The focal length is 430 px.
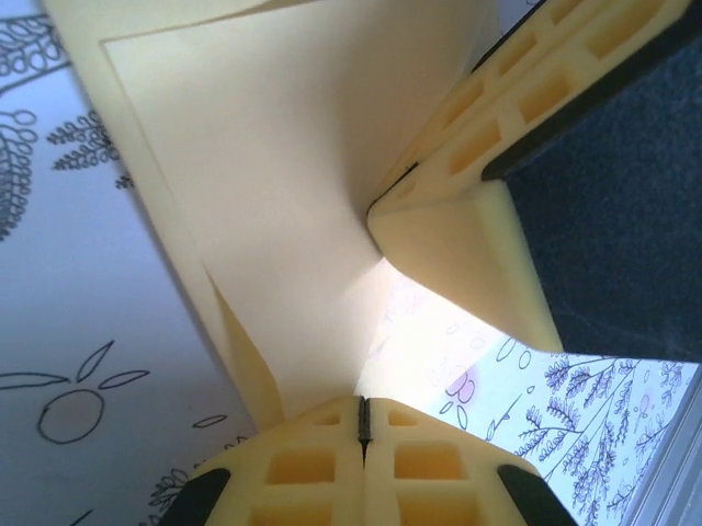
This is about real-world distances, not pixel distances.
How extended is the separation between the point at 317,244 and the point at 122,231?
0.04 metres

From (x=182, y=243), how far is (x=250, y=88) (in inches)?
1.15

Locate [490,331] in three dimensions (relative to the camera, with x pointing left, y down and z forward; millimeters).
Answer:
(-39, 19, 123)

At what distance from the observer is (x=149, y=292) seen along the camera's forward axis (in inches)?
2.69

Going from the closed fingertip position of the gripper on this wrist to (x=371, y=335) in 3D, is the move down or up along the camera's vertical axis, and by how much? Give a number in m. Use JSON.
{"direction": "up", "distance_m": 0.018}

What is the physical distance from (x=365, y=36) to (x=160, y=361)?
0.238ft

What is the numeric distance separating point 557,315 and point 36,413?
0.257ft

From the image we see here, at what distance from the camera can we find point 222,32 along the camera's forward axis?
7.0 cm

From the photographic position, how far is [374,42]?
0.285 ft

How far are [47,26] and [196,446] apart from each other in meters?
0.07

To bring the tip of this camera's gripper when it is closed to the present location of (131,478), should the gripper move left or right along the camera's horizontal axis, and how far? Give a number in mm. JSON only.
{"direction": "left", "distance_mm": 39}

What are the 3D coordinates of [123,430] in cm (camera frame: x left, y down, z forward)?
(3.7, 2.7, 6.8)

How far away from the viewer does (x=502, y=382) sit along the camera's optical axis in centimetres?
12.9

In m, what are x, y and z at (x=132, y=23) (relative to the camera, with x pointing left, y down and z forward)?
(0.033, -0.036, 0.063)

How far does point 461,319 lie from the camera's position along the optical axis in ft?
0.38

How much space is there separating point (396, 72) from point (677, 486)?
286mm

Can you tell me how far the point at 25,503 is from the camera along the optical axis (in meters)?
0.06

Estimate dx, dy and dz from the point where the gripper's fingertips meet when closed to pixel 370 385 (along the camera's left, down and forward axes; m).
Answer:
(-0.002, -0.006, 0.004)

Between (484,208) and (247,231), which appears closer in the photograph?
(484,208)

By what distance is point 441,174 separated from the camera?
2.72 inches

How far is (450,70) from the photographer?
3.97 inches

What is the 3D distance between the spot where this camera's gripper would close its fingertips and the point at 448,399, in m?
0.03

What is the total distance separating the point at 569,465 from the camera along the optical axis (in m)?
0.16
